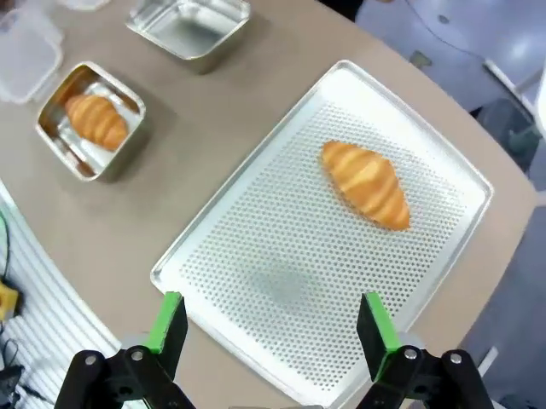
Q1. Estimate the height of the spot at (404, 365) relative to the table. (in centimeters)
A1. ~30.0 centimetres

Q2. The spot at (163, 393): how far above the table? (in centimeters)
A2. ~30.9 centimetres

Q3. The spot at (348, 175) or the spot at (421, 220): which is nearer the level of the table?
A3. the spot at (421, 220)

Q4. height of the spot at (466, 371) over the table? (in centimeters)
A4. ~30.6 centimetres

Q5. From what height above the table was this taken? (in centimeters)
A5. ~38.9 centimetres

